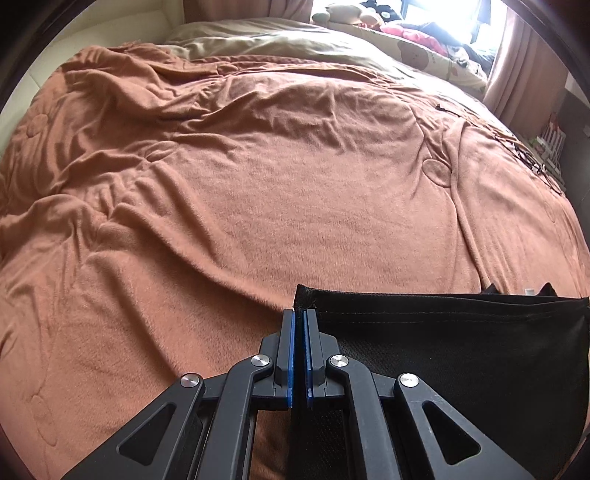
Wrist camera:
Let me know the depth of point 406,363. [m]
0.11 m
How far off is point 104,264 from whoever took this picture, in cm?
15 cm
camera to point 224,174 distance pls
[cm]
22 cm
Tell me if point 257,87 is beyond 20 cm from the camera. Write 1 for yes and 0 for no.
1
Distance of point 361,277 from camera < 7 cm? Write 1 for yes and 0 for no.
0
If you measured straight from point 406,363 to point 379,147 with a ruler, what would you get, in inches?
11 in
